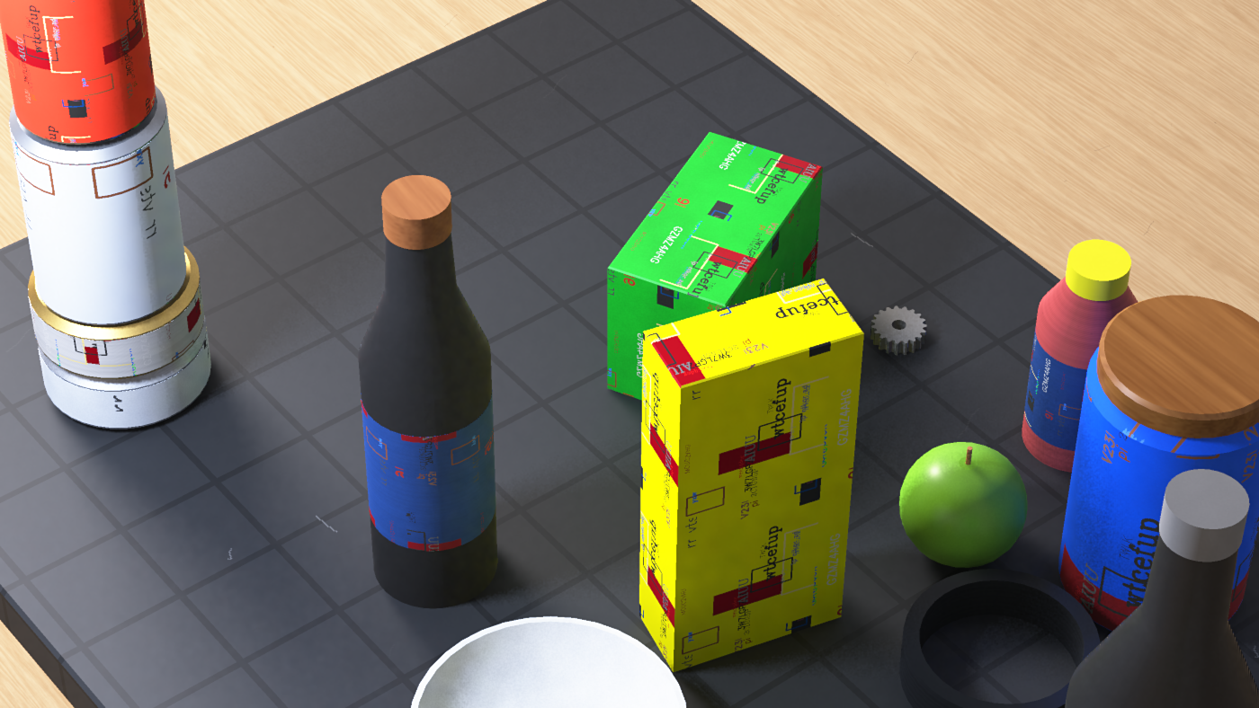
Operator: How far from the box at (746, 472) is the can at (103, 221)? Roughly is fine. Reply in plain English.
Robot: Going straight from the can at (103, 221) to the box at (746, 472) covers 0.3 metres.
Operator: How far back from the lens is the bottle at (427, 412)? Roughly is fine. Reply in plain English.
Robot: The distance from the camera to the bottle at (427, 412) is 1.4 metres.
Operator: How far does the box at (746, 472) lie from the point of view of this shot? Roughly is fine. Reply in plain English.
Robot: The range from the camera to the box at (746, 472) is 1.4 metres.
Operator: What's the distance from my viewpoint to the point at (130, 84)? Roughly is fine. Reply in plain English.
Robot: The depth at the point at (130, 84) is 1.4 metres.
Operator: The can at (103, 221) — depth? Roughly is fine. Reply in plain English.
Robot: Looking through the camera, the can at (103, 221) is about 1.4 metres away.
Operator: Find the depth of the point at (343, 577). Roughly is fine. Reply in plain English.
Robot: In camera coordinates, the point at (343, 577) has a depth of 1.5 metres.
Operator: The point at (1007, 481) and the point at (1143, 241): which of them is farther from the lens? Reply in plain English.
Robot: From the camera's viewpoint, the farther of the point at (1007, 481) and the point at (1143, 241) is the point at (1143, 241).
